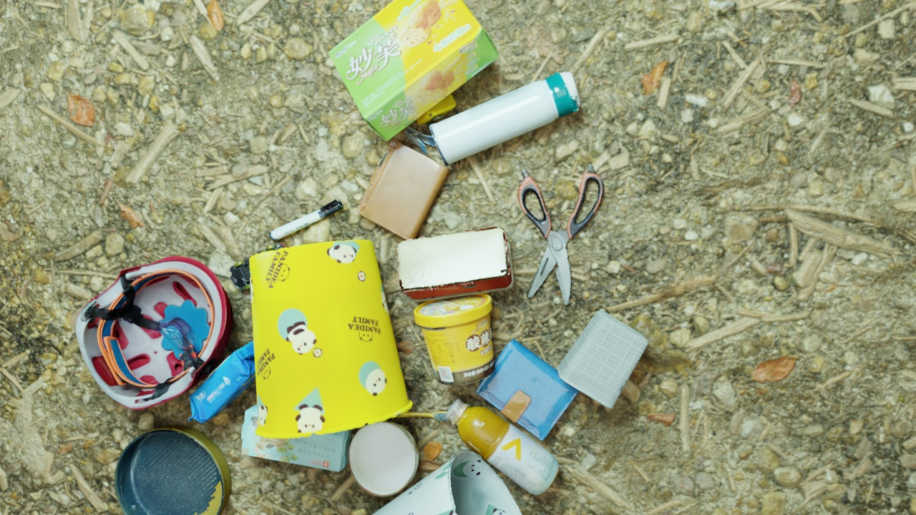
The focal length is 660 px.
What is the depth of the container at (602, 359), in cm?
97.7
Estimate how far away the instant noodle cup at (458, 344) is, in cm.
99.5
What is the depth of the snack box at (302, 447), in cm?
107.4
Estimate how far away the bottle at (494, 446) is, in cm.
101.8
